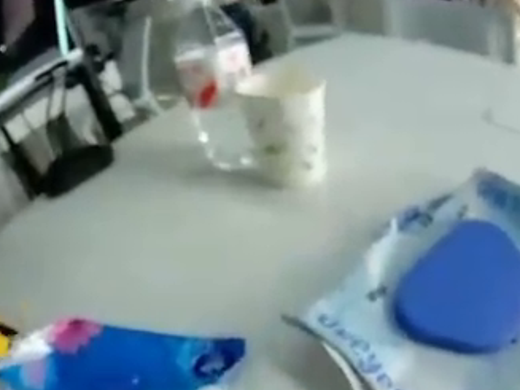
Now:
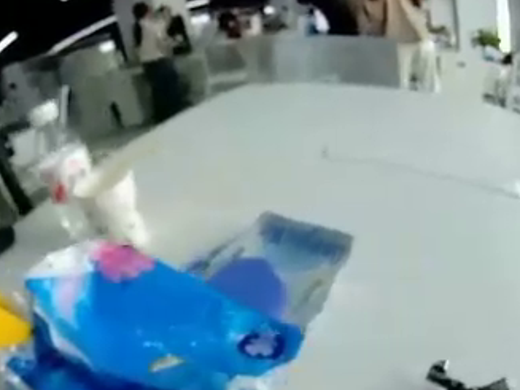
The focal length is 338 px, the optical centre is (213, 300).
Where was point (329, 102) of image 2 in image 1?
[456, 66]
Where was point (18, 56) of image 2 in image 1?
[82, 1]
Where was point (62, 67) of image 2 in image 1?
[128, 13]
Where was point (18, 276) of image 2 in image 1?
[125, 202]
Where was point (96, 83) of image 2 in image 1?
[167, 28]
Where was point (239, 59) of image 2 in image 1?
[327, 13]
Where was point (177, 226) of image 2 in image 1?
[359, 163]
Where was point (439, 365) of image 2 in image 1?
out of view
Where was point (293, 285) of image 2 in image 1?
out of view
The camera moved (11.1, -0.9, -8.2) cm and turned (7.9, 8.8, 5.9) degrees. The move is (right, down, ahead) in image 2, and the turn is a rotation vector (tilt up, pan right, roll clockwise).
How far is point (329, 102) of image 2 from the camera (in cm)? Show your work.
In image 1: (456, 66)
Lens distortion: too large to triangulate
Depth: about 64.3 cm
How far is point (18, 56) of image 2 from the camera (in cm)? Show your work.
In image 1: (82, 1)
Lens distortion: too large to triangulate
Depth: about 301.0 cm
